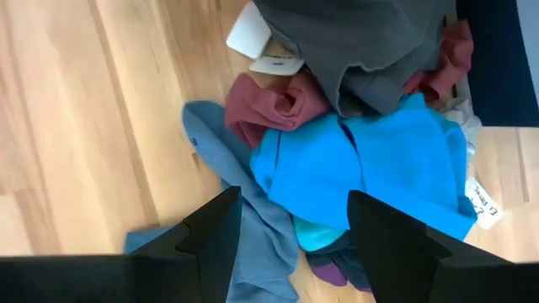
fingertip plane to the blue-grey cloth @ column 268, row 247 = 11.0 centimetres
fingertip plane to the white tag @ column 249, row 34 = 19.2 centimetres
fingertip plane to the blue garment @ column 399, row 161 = 11.0 centimetres
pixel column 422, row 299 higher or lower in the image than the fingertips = lower
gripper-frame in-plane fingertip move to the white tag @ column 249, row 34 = 3.1 centimetres left, 7.0 centimetres up
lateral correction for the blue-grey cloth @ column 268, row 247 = left
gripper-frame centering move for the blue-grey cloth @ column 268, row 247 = 1.3 centimetres left, 11.6 centimetres down
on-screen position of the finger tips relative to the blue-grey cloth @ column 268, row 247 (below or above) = above
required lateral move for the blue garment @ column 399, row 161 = right
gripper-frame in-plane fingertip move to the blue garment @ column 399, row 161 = 9.5 centimetres right, 2.8 centimetres down
